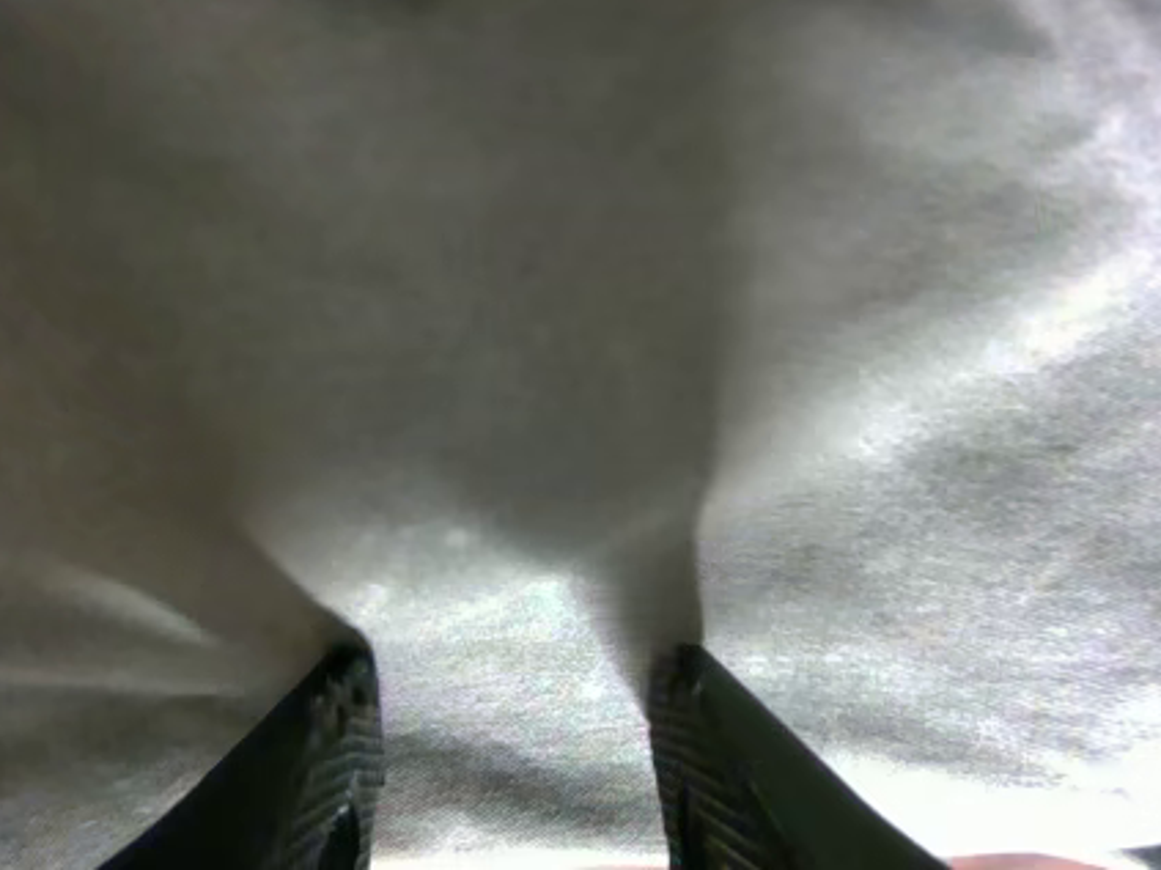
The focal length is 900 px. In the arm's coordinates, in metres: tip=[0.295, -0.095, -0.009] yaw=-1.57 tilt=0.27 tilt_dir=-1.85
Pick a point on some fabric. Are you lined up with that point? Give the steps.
Fabric: pixel (542, 278)
Where the gripper would land: (506, 688)
Error right in the image: about 0.003 m
Error up in the image: about 0.047 m
Image right, in the arm's axes = (cos(yaw), sin(yaw)) = (cos(-1.57), sin(-1.57)) = (0.001, -1.000)
Image up, in the arm's axes = (-sin(yaw), cos(yaw)) = (1.000, 0.001)
Move = error right * image right + error up * image up = 0.003 * (0.001, -1.000) + 0.047 * (1.000, 0.001) = (0.047, -0.003) m
Target = tip + move = (0.295, -0.095) + (0.047, -0.003) = (0.342, -0.098) m
Distance to move = sqrt(0.047^2 + (-0.003)^2) = 0.047 m
Lined up (within 0.02 m)? 0.047 >= 0.02, so no
